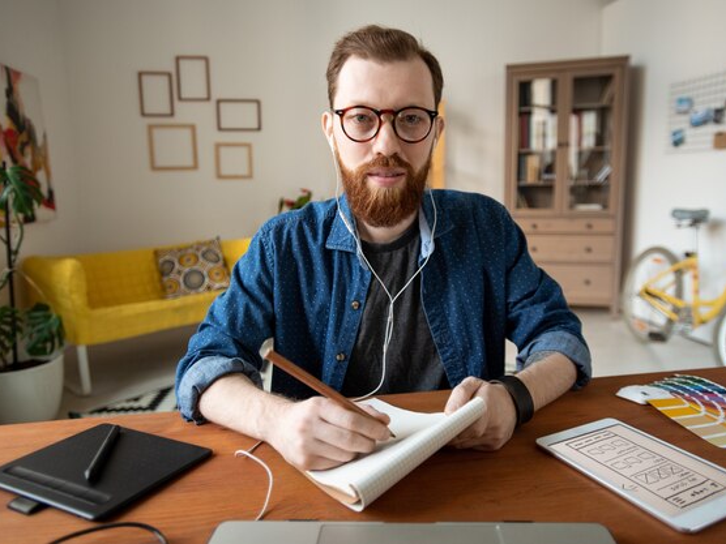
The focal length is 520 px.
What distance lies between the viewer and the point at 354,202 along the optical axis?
116 cm

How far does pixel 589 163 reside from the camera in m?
4.35

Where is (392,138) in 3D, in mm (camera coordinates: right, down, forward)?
(61, -276, 1066)

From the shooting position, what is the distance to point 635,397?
0.87m

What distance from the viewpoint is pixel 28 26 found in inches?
144

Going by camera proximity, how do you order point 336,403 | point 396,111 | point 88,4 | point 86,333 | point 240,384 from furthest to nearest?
point 88,4
point 86,333
point 396,111
point 240,384
point 336,403

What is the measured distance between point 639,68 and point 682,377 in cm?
406

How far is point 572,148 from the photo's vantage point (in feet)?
14.1

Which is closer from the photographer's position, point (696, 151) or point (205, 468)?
point (205, 468)

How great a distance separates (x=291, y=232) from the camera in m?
1.20

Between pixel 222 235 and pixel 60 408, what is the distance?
2158 mm

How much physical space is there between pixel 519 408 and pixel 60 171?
4225mm

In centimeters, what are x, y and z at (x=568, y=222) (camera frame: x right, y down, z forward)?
(174, -42, 432)

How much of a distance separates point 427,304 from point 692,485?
0.64 metres

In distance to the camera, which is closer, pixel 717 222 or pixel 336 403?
pixel 336 403

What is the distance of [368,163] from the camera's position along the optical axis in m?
1.10

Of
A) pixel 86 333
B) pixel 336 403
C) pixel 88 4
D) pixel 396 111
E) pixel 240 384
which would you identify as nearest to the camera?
pixel 336 403

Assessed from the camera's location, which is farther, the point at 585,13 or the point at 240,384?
the point at 585,13

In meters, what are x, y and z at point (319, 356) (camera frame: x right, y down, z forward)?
(-0.10, 0.19, 1.19)

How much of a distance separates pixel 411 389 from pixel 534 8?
462cm

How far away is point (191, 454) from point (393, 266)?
617 mm

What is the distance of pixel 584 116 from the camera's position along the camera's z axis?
427 centimetres

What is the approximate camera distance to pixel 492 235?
1.25m
